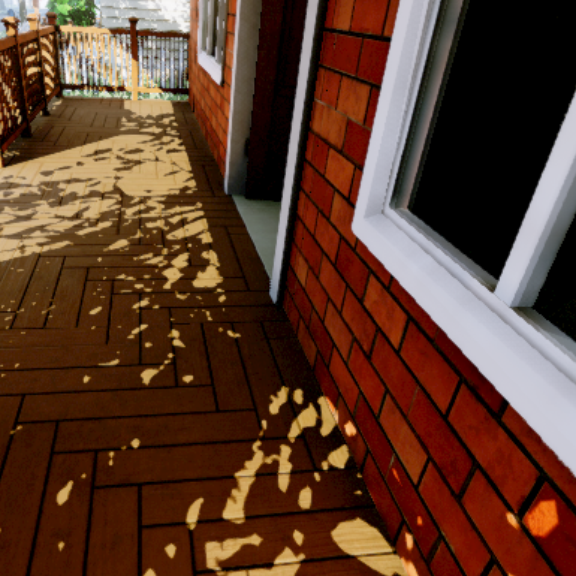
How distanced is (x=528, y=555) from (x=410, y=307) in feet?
1.91

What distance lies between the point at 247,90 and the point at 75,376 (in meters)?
2.46

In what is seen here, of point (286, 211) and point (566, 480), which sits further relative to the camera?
point (286, 211)

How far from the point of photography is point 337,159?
1755mm

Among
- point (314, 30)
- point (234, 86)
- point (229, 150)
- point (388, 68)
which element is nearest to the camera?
point (388, 68)

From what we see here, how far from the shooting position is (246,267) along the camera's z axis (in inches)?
109

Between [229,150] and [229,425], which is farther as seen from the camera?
[229,150]

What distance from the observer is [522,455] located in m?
0.97

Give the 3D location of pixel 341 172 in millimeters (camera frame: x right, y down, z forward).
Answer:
(175, -404, 1720)

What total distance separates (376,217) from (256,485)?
907mm

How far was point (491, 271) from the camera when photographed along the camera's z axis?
2156 millimetres

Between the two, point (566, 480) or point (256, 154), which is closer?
point (566, 480)

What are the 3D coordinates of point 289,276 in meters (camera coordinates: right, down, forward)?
(-0.01, -0.06, 2.34)

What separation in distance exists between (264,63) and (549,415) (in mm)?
3049

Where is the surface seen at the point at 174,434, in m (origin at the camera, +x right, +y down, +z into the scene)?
(-0.40, 0.51, 1.63)

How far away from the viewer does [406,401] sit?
53.2 inches

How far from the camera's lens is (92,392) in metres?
1.73

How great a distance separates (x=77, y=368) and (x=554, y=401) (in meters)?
1.61

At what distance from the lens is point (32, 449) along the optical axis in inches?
58.0

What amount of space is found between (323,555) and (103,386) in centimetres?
97

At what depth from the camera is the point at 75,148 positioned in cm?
444

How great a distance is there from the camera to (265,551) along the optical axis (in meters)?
1.34

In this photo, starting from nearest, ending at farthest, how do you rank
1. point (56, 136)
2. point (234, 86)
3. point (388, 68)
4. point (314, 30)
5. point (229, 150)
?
point (388, 68), point (314, 30), point (234, 86), point (229, 150), point (56, 136)
